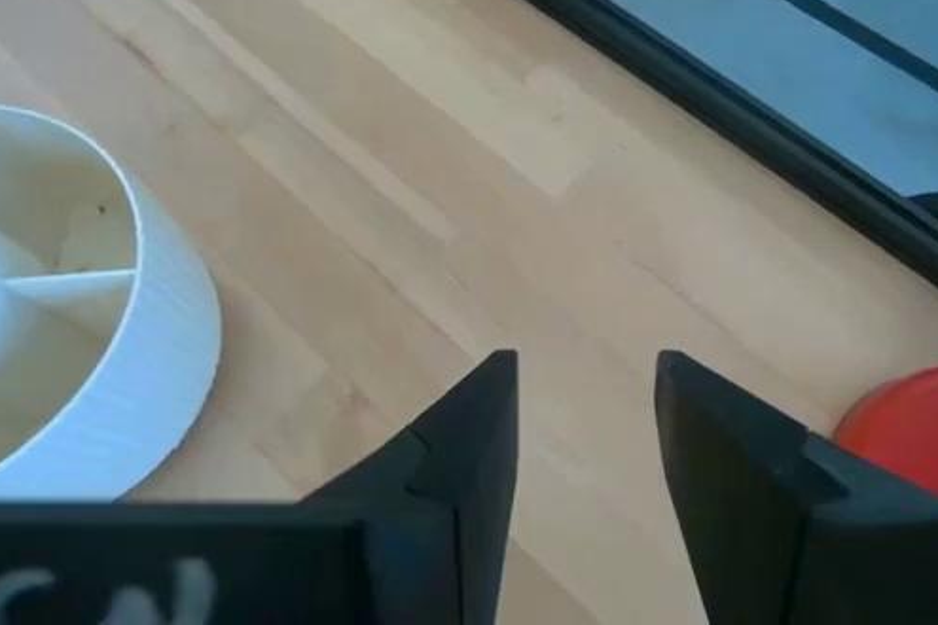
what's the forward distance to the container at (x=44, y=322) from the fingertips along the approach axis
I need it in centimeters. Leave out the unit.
10.4
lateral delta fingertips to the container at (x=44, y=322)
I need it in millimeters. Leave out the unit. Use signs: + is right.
-187
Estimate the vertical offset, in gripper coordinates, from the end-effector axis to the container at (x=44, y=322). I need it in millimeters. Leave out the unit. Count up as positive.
-34
